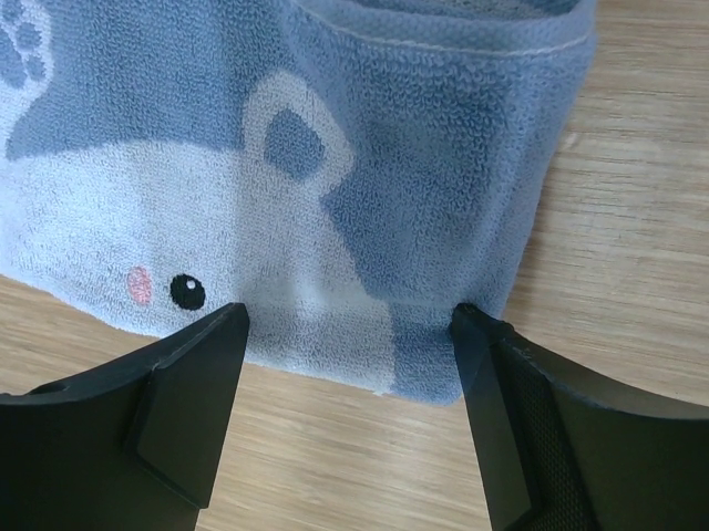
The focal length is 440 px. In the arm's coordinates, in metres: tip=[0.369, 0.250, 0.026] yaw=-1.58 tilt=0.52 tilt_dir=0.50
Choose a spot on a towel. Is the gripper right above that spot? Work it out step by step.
Towel: at (328, 165)
Going straight down, the gripper lands at: (348, 317)
Gap right in the picture: about -0.005 m
Gap up in the picture: about 0.052 m
Picture right, in the arm's axes = (cos(yaw), sin(yaw)) = (cos(-1.58), sin(-1.58)) = (-0.009, -1.000)
Picture up, in the arm's axes = (-sin(yaw), cos(yaw)) = (1.000, -0.009)
Move = gap right * picture right + gap up * picture up = -0.005 * (-0.009, -1.000) + 0.052 * (1.000, -0.009) = (0.052, 0.005) m
New position = tip + move = (0.369, 0.250) + (0.052, 0.005) = (0.421, 0.255) m
Length of the move = sqrt(0.052^2 + 0.005^2) = 0.052 m
Lined up (within 0.02 m)? 0.052 >= 0.02, so no
